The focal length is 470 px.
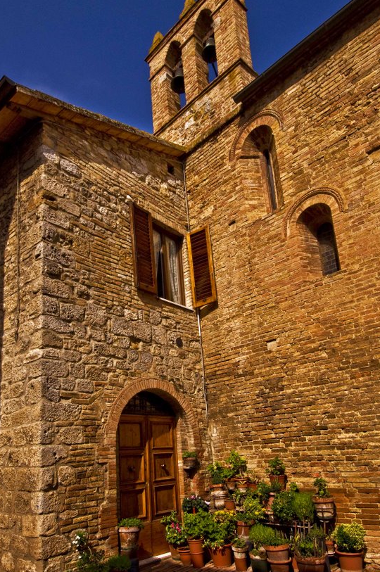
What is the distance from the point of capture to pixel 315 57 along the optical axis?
828 cm

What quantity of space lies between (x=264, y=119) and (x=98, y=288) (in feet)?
15.1

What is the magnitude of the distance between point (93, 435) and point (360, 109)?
634 centimetres

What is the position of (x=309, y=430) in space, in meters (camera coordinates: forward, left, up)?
(6.93, -1.78, -2.14)

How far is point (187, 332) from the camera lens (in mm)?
8805

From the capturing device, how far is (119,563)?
572 cm

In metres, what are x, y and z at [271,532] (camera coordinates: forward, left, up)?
(5.98, -1.06, -3.19)

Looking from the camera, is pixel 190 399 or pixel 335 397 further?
pixel 190 399

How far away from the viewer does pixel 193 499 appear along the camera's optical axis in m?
7.37

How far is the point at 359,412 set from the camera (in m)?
6.44

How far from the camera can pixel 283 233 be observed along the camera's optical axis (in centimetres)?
801

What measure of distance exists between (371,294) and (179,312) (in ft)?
11.5

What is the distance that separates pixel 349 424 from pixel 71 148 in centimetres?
598

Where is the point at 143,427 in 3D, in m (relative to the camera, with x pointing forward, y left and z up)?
(7.48, 0.75, -2.29)

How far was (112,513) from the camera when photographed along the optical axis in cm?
624

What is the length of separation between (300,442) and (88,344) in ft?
11.4

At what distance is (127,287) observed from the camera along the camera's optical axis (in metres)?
7.75

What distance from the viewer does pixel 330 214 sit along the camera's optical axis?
7768mm

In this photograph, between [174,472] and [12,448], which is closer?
[12,448]

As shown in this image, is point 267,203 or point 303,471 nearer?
point 303,471

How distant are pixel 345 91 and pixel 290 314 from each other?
371 centimetres
